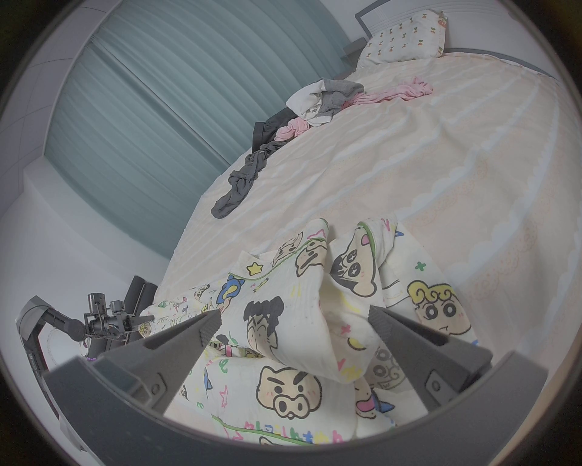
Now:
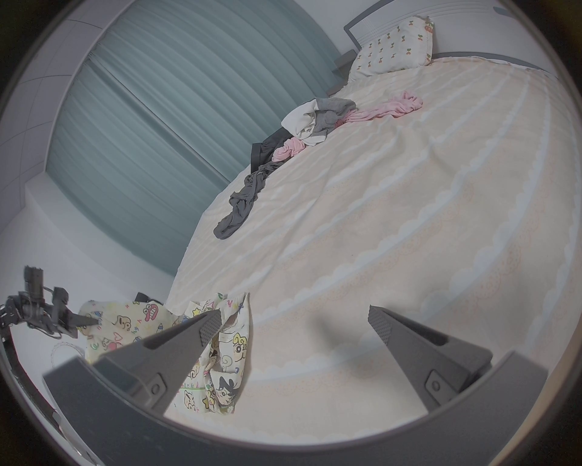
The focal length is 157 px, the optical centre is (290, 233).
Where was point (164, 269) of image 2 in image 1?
[162, 253]
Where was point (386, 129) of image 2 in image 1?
[395, 110]
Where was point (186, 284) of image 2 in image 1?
[181, 264]
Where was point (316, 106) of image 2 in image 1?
[323, 87]
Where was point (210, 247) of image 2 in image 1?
[207, 226]
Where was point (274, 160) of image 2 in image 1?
[276, 140]
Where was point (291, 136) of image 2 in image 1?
[295, 116]
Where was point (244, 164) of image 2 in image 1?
[246, 148]
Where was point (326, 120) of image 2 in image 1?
[332, 101]
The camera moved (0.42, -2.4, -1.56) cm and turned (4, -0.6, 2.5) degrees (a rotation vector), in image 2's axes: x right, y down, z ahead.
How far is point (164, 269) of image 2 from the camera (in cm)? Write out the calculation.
Same point in image 1: (162, 253)
Lens distortion: too large to triangulate
Depth ≈ 184.9 cm
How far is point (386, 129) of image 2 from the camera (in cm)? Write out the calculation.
Same point in image 1: (395, 110)
Lens distortion: too large to triangulate
Depth ≈ 25.3 cm
